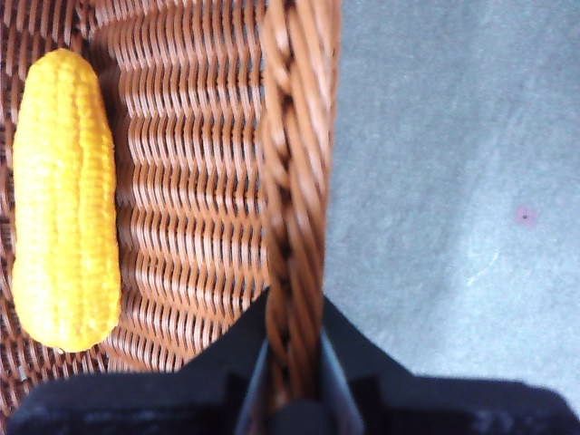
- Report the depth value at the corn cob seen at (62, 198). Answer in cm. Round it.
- 19 cm or so.
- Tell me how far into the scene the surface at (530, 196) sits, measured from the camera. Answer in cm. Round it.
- 22 cm, roughly.
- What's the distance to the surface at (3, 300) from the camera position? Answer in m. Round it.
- 0.22 m or so.
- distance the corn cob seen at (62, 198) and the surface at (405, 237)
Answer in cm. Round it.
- It comes to 18 cm.
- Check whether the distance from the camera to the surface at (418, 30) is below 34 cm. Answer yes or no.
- Yes
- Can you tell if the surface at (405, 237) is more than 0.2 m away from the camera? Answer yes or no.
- Yes
